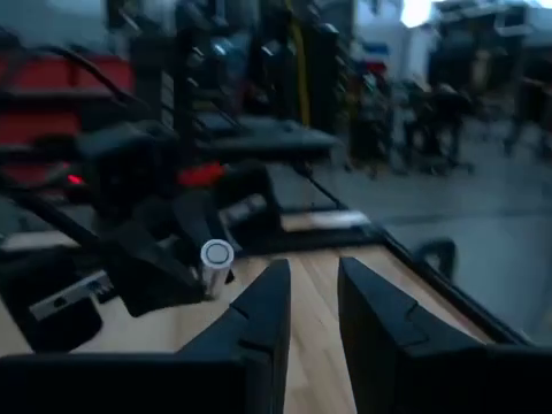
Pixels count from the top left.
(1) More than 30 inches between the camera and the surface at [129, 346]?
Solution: No
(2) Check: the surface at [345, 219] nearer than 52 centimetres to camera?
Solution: No
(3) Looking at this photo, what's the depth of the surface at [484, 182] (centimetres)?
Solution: 410.2 centimetres, roughly.
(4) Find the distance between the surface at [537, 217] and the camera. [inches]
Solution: About 125.9 inches.
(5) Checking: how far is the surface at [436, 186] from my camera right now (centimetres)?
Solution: Roughly 398.5 centimetres from the viewpoint.
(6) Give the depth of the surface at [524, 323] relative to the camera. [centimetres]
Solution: Estimated at 185.4 centimetres.
